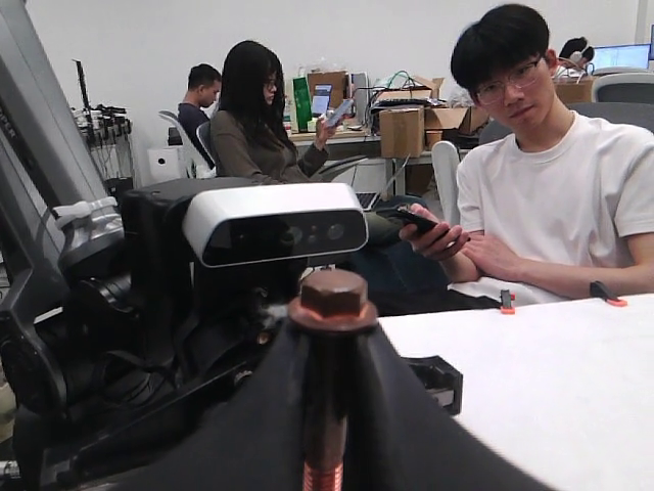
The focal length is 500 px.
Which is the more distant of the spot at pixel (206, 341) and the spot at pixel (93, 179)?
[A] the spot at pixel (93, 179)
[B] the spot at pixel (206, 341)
[A]
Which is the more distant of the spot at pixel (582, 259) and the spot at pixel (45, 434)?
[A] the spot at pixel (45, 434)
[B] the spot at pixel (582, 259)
[B]
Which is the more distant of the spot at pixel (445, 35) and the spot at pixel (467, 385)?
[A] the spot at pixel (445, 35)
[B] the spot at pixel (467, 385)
[A]
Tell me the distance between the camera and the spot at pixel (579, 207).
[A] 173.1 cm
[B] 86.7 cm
[B]
